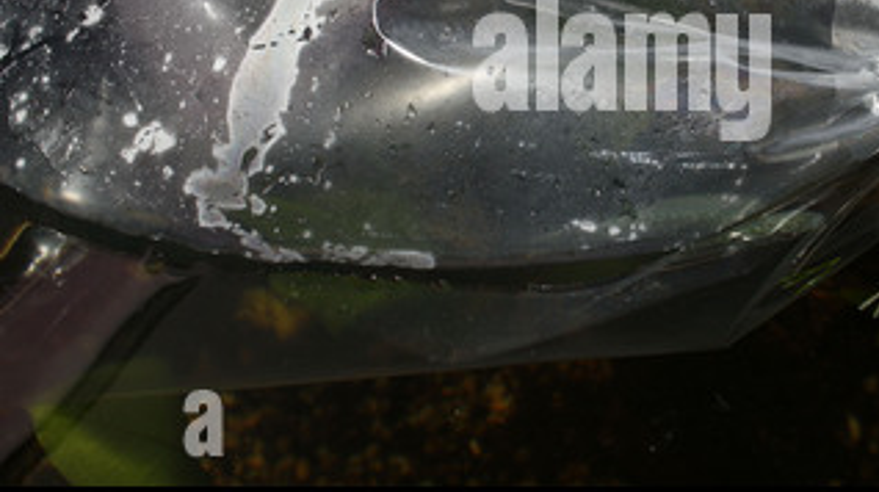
What distance is the submerged plant leaf @ x=120, y=443 from the camera at? (in mm) Roughly is fine.
Answer: Approx. 603mm.
